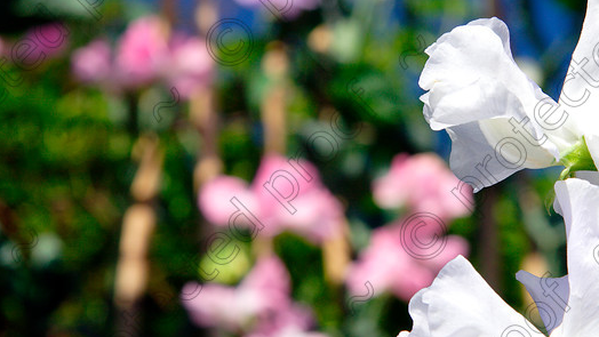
So how long's the pale pink flower @ (276, 201) (metres)? Roughly is fine. Digits only.
0.06
Give me the depth of the cluster of pink blossom @ (266, 322). Report lengths in metres. Roughly is fine. Digits only.
0.55
What's the distance to the pale pink flower @ (276, 201) from the camera position (metres)? Roughly is fine. Digits only.
0.54
